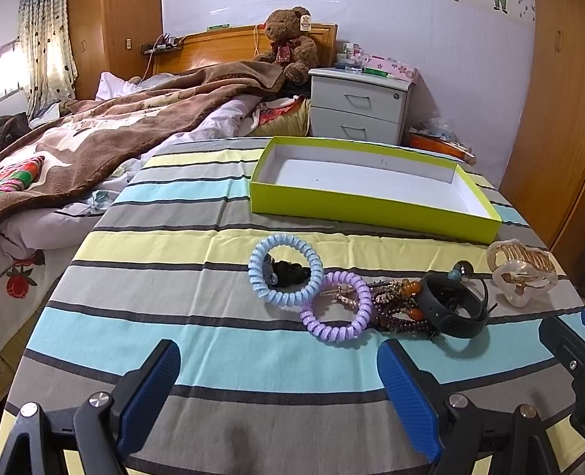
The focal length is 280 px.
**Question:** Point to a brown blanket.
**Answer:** <70, 150>

